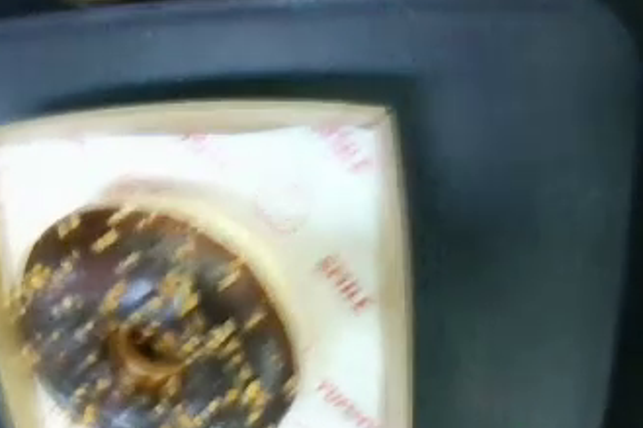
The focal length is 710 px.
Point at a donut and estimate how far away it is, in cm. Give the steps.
Position in the image: (155, 333)
Edge pixels: (32, 248), (276, 425)
Size in the image = √((276 − 32)² + (425 − 248)²) = 301 px
Actual size ≈ 8.9 cm
Depth = focal length × actual size / size in the image = 710 × 8.9 / 301 = 21.0 cm
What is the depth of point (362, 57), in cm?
19.5
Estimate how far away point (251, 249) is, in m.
0.201
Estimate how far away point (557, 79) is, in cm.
18.6
